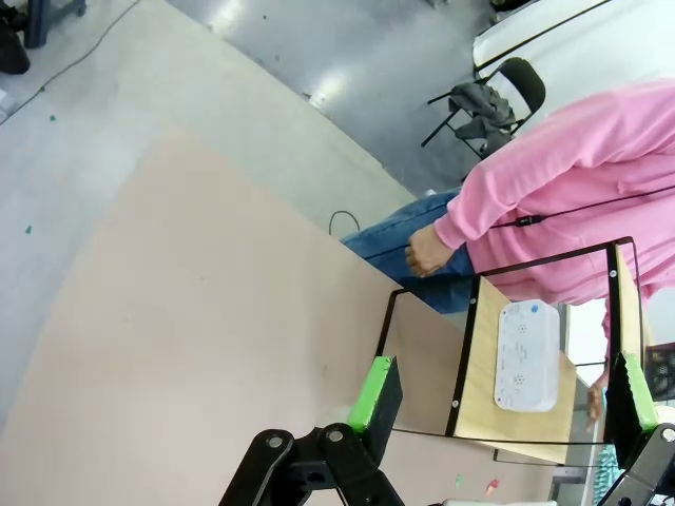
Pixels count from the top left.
(1) the depth at the spot at pixel [40, 465]?
Solution: 24.3 centimeters.
